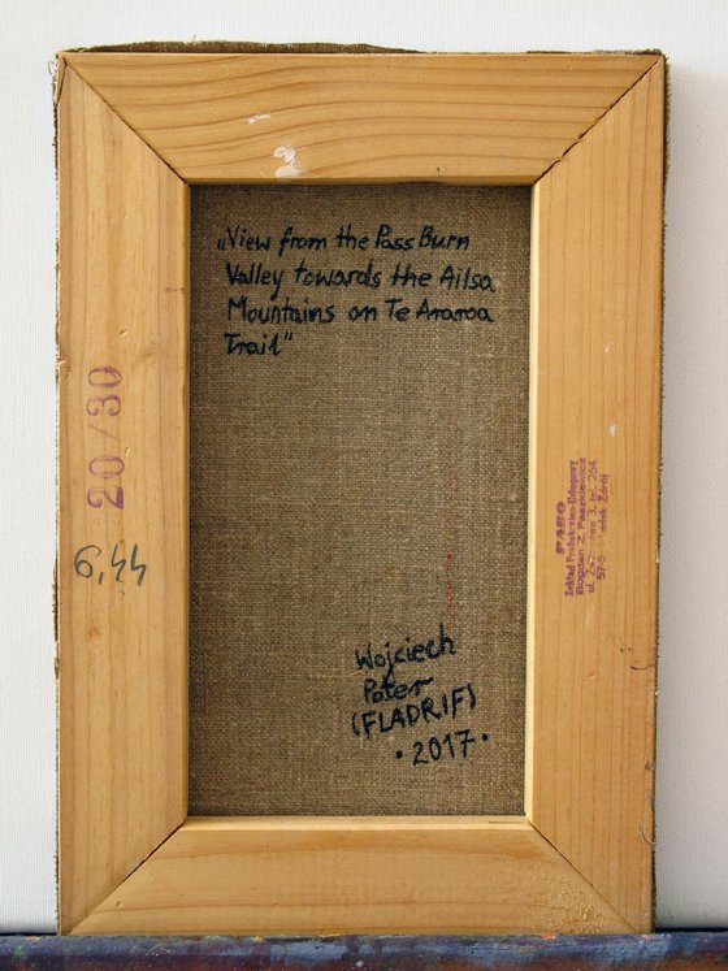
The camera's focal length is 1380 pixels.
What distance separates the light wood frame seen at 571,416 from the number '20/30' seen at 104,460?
161 millimeters
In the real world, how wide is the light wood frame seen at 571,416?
203 millimeters
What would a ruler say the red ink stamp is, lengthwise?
47 millimeters
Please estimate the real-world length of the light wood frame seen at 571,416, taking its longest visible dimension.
299 millimeters
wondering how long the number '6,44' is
25 millimeters
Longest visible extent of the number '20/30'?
47 millimeters
